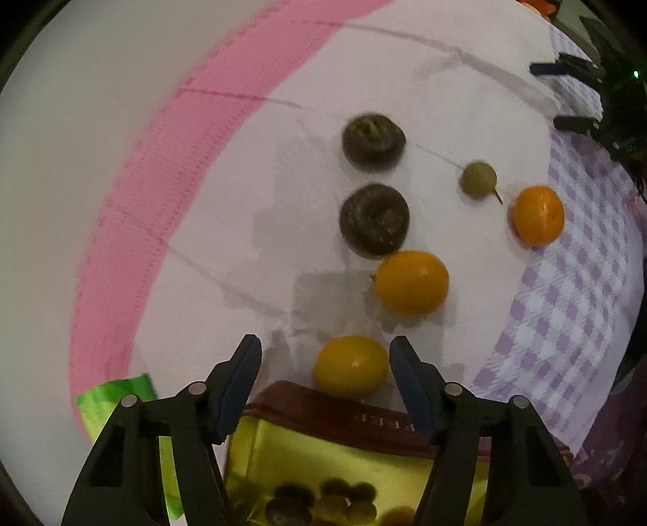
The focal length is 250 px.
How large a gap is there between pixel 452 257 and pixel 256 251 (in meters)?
0.131

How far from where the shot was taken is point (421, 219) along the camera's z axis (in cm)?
15.1

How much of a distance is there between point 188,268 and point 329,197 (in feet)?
0.399

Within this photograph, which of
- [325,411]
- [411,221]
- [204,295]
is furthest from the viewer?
[204,295]

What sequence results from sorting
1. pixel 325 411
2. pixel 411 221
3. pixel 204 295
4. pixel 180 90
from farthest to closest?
pixel 180 90 → pixel 204 295 → pixel 411 221 → pixel 325 411

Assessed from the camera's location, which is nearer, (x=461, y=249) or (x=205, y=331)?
(x=461, y=249)

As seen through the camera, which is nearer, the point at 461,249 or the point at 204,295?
the point at 461,249

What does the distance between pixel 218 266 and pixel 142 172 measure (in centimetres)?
16.2

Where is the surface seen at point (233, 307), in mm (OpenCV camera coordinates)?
(-64, 24, 167)

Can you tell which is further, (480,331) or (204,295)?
(204,295)

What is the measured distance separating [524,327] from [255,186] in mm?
220

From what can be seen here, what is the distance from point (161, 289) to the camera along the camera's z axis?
0.181 meters

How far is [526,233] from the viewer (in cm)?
12.2

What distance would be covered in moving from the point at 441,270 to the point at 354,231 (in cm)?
5.2

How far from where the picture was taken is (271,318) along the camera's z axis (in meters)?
0.162

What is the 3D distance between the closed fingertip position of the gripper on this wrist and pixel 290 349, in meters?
0.038

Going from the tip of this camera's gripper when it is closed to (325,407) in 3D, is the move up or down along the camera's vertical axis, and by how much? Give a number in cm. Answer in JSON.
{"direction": "down", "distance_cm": 4.3}

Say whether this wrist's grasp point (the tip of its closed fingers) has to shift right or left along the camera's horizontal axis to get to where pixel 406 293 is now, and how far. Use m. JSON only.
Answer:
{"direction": "right", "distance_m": 0.042}

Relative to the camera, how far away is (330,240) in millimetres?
159

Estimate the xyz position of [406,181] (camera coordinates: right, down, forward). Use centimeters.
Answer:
(5.6, -6.2, 15.4)

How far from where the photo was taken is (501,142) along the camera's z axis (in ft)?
0.470

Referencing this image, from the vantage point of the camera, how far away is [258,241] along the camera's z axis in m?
0.168

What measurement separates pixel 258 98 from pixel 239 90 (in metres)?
0.034

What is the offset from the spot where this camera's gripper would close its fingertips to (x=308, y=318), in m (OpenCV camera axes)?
(-0.010, -0.006, 0.027)

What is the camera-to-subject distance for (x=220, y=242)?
0.570 feet

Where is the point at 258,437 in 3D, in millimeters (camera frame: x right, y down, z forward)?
(-49, 123, 153)

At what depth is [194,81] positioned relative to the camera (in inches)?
8.07
